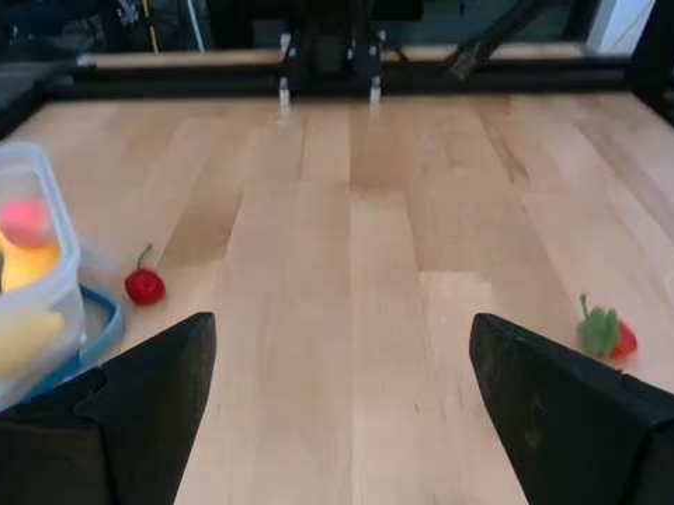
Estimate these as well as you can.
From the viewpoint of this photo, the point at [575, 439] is 3 in away.
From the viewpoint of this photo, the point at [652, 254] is 13 in away.
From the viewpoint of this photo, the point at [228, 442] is 9 in away.
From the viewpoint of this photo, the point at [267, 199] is 15 in away.
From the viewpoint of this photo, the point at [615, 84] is 22 in away.
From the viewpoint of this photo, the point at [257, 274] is 13 in away.
